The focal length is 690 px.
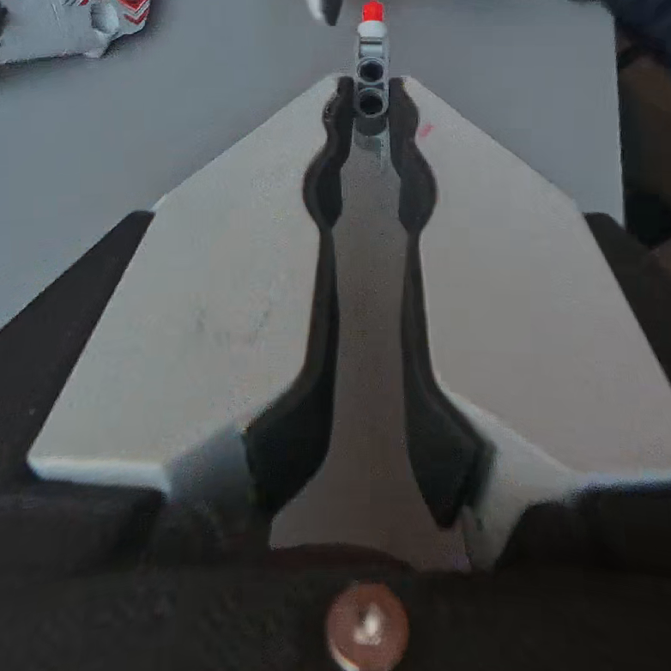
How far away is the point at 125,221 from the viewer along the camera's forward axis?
0.10 meters

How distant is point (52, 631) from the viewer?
5.8 cm

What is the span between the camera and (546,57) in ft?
0.93

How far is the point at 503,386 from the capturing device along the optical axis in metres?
0.07

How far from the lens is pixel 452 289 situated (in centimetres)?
8.4

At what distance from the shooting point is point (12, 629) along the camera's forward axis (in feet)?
0.19

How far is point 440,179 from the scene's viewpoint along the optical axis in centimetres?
9.8

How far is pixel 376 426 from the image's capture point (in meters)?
0.18

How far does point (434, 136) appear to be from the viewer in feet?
0.35
